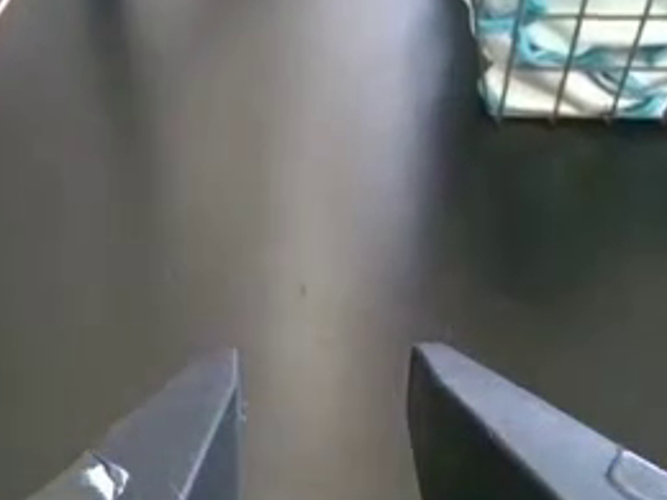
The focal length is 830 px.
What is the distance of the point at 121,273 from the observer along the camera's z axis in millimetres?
342

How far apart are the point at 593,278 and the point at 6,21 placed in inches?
14.34

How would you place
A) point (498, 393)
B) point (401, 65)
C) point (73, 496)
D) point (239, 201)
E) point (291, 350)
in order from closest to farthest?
point (73, 496)
point (498, 393)
point (291, 350)
point (239, 201)
point (401, 65)

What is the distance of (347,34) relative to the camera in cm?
46.8

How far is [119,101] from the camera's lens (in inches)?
16.81

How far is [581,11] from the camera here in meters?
0.35

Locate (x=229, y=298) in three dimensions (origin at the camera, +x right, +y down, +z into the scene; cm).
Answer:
(-4.2, 1.9, 33.1)

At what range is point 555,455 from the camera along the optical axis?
7.7 cm

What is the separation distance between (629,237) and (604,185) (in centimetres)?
3.2

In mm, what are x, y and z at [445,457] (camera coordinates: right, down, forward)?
(12, 23, 94)

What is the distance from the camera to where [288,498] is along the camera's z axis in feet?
0.89

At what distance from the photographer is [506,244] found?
13.78 inches

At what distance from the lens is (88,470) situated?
2.74 inches

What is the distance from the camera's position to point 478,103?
1.378 ft

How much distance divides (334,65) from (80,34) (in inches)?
5.99

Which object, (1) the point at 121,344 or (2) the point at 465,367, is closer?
(2) the point at 465,367

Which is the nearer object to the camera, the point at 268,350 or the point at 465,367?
the point at 465,367

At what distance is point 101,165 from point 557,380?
0.741 feet

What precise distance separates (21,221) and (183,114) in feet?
0.33

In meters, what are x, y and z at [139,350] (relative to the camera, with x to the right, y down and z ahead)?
(-0.074, 0.038, 0.314)

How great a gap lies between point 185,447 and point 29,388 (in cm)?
25.0

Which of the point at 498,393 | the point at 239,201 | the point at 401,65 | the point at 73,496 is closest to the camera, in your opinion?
the point at 73,496

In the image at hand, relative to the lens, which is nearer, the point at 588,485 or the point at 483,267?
the point at 588,485
